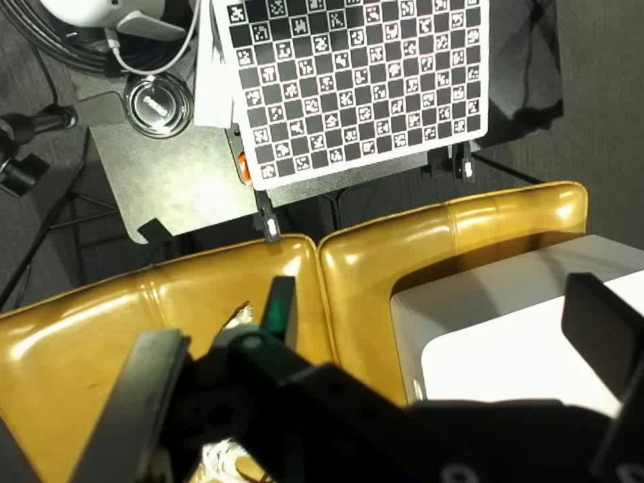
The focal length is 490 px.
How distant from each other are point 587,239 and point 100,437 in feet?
2.684

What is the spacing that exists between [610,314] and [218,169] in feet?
1.763

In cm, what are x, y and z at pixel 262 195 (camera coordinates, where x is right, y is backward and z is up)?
(-7.0, -58.9, 5.5)

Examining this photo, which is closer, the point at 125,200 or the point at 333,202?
the point at 125,200

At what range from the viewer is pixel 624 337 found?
0.123 metres

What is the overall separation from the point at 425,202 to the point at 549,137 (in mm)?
490

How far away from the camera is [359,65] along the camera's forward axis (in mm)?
530

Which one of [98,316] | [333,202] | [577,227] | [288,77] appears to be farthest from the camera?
[333,202]

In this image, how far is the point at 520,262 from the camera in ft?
2.441

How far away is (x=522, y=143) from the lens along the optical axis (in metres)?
1.581

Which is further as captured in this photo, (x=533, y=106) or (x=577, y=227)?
(x=577, y=227)

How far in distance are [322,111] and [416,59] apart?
0.402 ft

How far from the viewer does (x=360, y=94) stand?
0.541 meters

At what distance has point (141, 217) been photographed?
0.606 meters

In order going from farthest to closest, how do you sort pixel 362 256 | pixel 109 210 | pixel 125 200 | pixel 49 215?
pixel 109 210 → pixel 49 215 → pixel 362 256 → pixel 125 200

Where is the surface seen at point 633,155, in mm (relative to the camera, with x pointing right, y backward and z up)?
(1102, -1695, 305)

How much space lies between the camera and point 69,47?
54.4 centimetres

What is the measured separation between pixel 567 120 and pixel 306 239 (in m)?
1.298

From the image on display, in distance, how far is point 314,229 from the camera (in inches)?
56.65

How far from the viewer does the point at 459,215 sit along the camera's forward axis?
0.758m

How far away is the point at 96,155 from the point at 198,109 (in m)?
0.858

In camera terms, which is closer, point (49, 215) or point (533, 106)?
point (533, 106)

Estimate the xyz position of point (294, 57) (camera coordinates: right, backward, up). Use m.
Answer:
(-0.028, -0.508, 0.190)
